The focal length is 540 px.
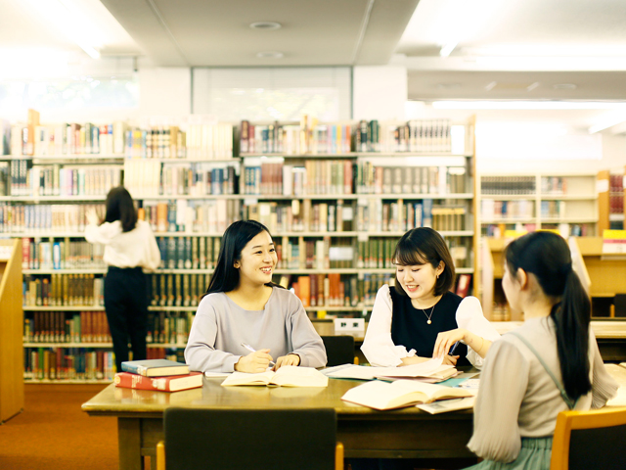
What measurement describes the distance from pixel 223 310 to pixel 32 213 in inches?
145

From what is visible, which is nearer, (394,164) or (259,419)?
(259,419)

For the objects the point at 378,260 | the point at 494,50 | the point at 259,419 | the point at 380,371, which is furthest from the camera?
the point at 494,50

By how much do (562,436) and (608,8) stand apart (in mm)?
4882

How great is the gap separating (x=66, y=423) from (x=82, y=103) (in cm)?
371

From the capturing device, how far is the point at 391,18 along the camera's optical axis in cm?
440

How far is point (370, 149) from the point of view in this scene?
4891 millimetres

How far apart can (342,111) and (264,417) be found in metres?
5.06

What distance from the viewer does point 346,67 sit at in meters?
5.89

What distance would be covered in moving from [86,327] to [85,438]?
157 centimetres

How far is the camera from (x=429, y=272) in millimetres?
2199

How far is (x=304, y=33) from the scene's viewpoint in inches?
190

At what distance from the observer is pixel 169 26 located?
4.62 meters

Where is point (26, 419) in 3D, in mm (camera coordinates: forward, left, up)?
(3934, 2103, -1355)

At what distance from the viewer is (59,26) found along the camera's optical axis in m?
5.26

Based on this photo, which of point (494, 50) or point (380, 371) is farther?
point (494, 50)

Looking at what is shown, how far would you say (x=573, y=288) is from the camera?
1316 mm

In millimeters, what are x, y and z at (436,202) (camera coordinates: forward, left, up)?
(5000, -1156, 306)

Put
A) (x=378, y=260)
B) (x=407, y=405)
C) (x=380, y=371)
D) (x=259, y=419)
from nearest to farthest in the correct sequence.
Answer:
(x=259, y=419) → (x=407, y=405) → (x=380, y=371) → (x=378, y=260)

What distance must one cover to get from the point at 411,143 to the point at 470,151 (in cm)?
55

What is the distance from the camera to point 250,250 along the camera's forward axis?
2.20 meters

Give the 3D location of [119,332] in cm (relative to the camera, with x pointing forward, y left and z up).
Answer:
(447, 161, -81)

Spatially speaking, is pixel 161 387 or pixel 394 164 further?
pixel 394 164
